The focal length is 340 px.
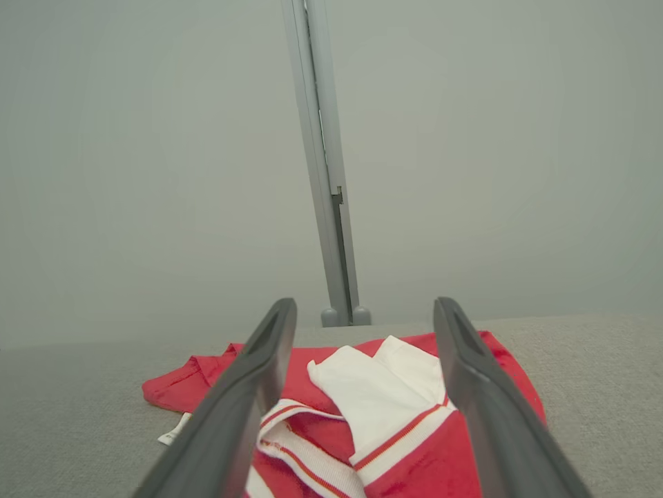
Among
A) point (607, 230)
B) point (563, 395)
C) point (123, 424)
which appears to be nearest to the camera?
point (563, 395)

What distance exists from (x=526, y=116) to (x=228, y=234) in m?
0.602

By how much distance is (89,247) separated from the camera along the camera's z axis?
2.628 ft

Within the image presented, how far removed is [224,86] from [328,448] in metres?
0.651

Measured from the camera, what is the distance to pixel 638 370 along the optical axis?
0.267 meters

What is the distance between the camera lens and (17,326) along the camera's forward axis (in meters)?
0.904

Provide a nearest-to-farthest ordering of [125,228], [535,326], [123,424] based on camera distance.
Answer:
[123,424] < [535,326] < [125,228]

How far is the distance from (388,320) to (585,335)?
0.421 m

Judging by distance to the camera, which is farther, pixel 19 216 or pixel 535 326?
pixel 19 216

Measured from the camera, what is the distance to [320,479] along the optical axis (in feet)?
0.575

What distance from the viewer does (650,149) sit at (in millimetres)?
538

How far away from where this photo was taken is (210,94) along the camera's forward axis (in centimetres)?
66.7

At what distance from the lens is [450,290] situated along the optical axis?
676mm

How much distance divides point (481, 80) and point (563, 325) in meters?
0.423

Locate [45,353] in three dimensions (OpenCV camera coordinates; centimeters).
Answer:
(-39.9, 14.7, 48.6)

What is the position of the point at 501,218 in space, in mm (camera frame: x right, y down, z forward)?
(315, -57, 620)

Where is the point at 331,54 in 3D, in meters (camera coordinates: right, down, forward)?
(0.000, -0.331, 0.613)

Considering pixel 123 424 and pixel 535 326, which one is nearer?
pixel 123 424

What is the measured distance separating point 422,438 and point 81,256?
88.4 cm

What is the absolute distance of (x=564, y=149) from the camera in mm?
569

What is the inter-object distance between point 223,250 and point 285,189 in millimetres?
191

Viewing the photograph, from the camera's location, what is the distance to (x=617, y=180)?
562 millimetres
